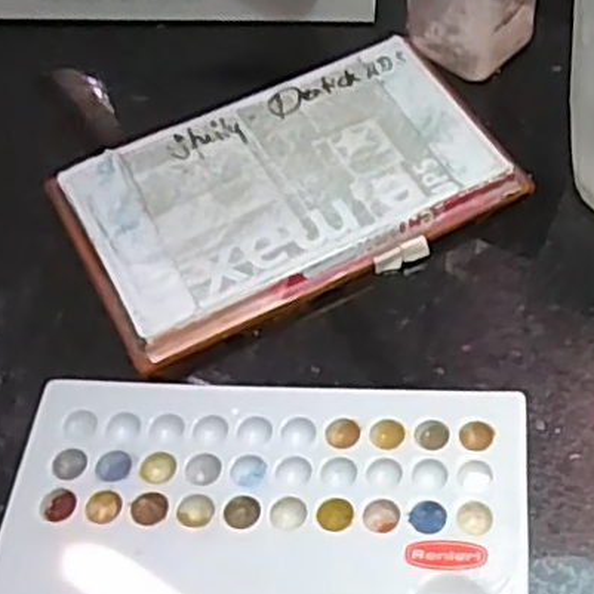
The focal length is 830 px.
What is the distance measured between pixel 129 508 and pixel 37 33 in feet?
0.789

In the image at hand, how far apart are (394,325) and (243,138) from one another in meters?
0.094

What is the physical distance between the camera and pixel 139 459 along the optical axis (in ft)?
0.849

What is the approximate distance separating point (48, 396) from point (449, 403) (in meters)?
0.127

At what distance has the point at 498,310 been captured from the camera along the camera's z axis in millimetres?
283

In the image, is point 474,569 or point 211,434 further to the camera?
point 211,434

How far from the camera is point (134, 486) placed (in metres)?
0.254

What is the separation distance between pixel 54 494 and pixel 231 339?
75 millimetres

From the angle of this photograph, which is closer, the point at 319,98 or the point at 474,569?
the point at 474,569

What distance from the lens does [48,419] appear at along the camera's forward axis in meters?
0.272

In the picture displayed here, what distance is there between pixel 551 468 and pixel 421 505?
0.044m

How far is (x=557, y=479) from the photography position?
24.2 cm

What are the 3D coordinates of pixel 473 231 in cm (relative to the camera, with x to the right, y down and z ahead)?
(6.5, -2.4, 30.5)

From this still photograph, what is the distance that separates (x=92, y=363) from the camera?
0.294 meters

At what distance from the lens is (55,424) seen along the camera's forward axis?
27.1 cm

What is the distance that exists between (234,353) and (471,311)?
3.25 inches

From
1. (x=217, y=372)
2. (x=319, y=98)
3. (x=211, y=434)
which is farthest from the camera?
(x=319, y=98)

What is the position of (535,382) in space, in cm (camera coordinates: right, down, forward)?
(7.8, 2.8, 26.3)

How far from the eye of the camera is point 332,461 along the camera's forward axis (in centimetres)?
24.8

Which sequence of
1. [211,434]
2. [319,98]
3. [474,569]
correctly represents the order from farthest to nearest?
[319,98] > [211,434] > [474,569]

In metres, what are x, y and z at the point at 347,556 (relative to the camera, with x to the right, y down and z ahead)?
(0.014, 0.074, 0.230)

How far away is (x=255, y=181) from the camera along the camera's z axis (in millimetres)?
315
